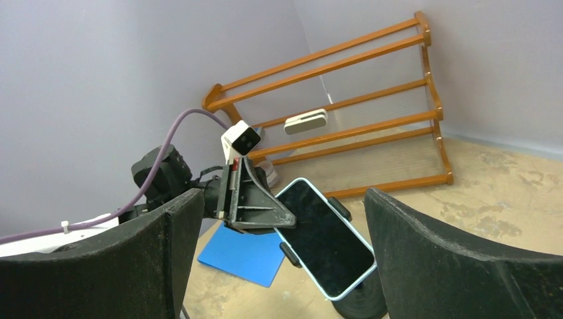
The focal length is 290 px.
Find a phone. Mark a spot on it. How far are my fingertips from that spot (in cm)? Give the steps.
Where the fingertips would meet: at (283, 193), depth ≈ 15.0 cm
Phone: at (333, 252), depth ≈ 34.1 cm
Forward = object depth − fingertip depth = 34.1 − 15.0 = 19.1 cm
Right of the fingertips ≈ 5.7 cm
Down from the fingertips ≈ 8.9 cm
Total distance = √(forward² + right² + down²) = √(19.1² + 5.7² + 8.9²) = 21.8 cm
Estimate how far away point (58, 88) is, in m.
0.556
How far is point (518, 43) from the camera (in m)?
0.478
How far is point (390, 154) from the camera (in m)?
0.724
